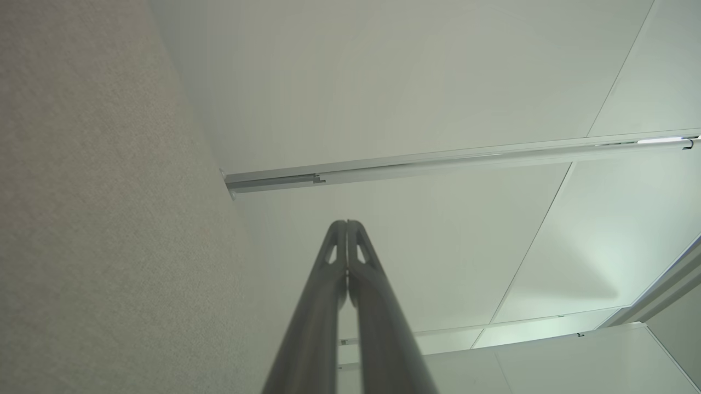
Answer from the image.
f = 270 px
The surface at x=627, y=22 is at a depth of 45.7 centimeters.
